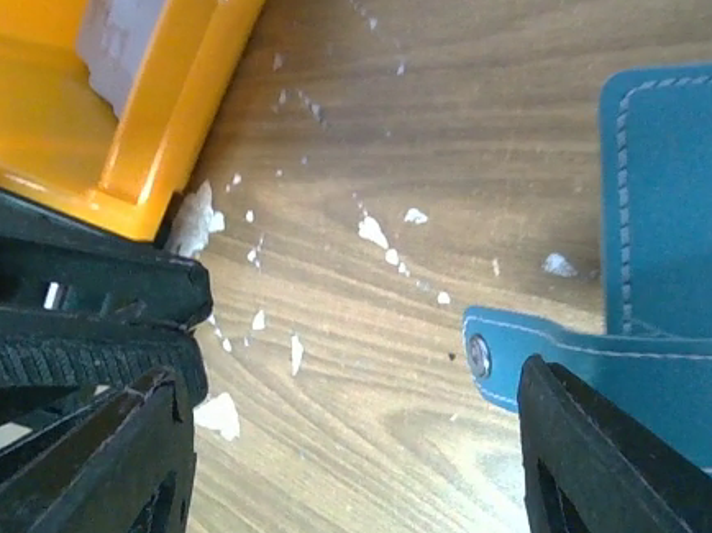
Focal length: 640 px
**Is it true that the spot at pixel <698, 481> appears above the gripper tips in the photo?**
No.

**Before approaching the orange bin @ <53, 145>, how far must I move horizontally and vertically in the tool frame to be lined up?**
It's 13.1 centimeters to the left and 3.7 centimeters down.

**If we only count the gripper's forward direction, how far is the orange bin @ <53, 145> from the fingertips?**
It's 18.4 centimeters.

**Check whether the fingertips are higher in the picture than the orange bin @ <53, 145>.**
No.

